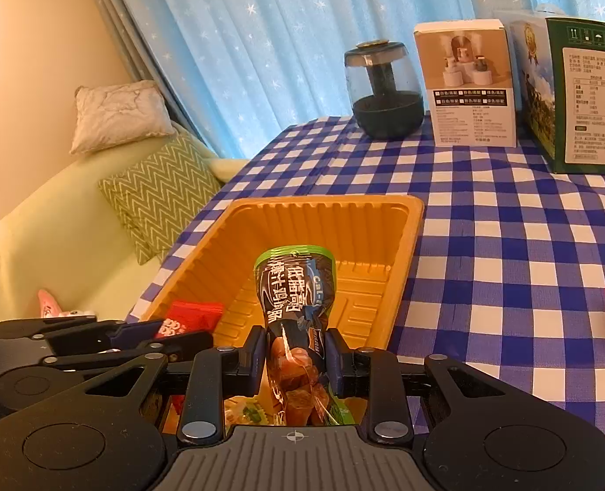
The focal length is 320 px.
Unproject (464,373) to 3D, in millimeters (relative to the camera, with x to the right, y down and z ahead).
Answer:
(44, 34, 76)

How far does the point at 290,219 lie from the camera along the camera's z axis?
343 millimetres

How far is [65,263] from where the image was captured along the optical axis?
101.9 centimetres

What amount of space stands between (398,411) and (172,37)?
143.6 cm

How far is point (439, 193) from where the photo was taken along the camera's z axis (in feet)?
1.23

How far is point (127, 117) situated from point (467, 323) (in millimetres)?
1344

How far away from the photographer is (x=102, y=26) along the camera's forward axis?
1.12m

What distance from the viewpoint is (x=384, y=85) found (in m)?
0.50

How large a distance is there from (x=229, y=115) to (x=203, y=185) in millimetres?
305

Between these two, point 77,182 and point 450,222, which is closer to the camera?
point 450,222

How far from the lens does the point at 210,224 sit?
0.49 metres

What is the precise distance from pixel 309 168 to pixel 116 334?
410 millimetres

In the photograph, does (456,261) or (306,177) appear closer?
(456,261)

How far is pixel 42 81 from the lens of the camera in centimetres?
98.7

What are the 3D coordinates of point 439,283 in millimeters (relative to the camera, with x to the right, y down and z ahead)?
(124, 33, 278)

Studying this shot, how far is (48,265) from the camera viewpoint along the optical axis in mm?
964
